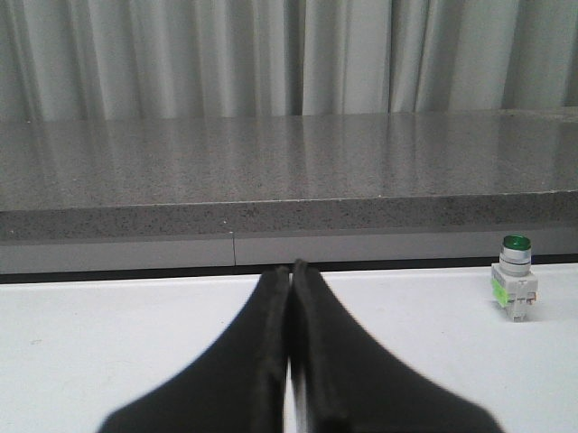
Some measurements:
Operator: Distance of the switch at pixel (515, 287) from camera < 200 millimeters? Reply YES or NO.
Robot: NO
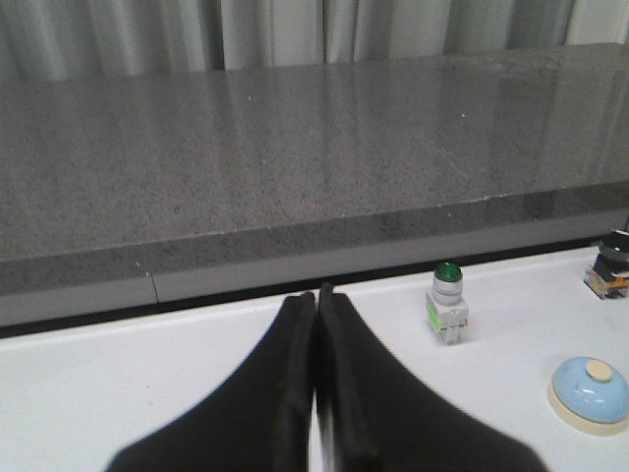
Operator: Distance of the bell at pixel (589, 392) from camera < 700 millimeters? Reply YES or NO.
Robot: YES
